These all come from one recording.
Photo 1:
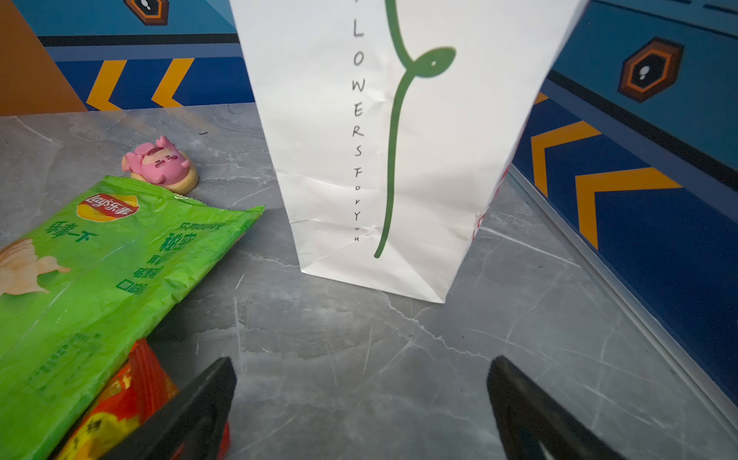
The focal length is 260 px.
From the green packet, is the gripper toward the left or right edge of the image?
right
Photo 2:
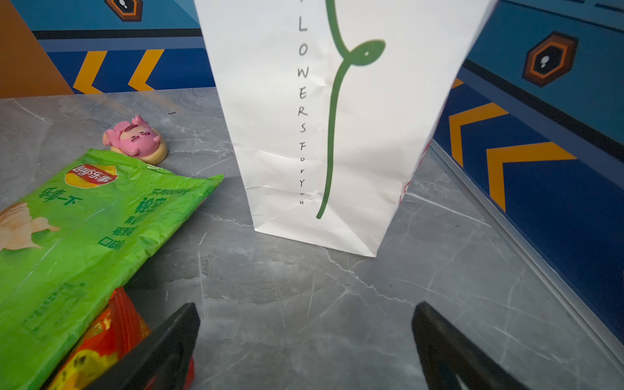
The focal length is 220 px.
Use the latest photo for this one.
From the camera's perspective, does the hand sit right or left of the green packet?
right
